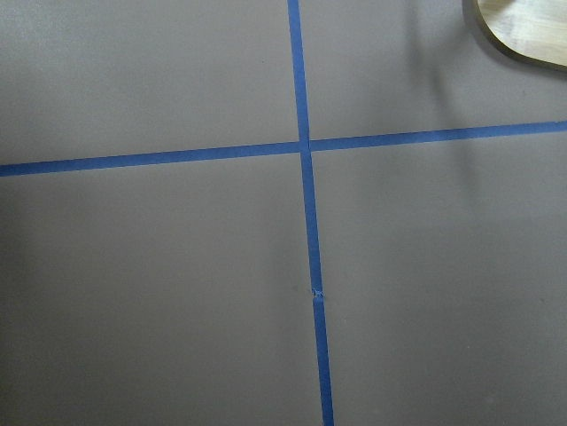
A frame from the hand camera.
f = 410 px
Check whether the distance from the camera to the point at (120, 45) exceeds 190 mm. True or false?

True.

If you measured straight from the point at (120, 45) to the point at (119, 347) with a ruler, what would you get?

267 mm.

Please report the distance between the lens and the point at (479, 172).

375 mm.

